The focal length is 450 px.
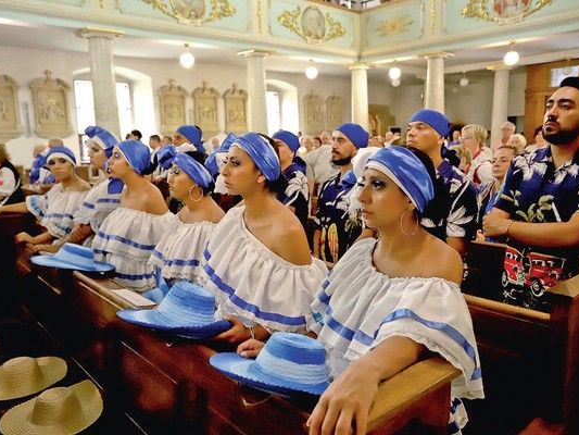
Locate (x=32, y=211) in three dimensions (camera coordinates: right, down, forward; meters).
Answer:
(-2.67, -0.06, 4.75)

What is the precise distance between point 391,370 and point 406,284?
1.11ft

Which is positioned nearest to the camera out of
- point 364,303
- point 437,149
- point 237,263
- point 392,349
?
point 392,349

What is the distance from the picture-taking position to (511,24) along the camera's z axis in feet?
32.1

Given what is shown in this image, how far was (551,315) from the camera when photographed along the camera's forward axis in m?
1.86

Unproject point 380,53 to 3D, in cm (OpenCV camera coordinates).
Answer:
(251, -449, 1237)

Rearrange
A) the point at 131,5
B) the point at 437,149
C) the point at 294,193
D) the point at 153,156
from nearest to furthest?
1. the point at 437,149
2. the point at 294,193
3. the point at 153,156
4. the point at 131,5

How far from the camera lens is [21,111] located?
11.5 m

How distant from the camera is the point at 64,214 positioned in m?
4.12

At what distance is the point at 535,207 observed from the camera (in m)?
2.30

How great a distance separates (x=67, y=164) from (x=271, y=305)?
306 centimetres

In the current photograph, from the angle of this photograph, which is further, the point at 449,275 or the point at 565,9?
the point at 565,9

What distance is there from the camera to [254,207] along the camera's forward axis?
7.72 ft

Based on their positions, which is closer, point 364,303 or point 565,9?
point 364,303

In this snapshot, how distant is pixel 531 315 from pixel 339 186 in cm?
191

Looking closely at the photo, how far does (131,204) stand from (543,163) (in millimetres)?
2816

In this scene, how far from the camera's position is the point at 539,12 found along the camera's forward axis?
936cm

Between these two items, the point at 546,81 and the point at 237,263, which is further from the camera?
the point at 546,81

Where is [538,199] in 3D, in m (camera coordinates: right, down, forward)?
(1.28, -0.09, 2.29)

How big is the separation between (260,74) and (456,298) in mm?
10197

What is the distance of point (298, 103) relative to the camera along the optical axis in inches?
657

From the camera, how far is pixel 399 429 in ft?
4.25

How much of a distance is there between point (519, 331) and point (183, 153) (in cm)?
228
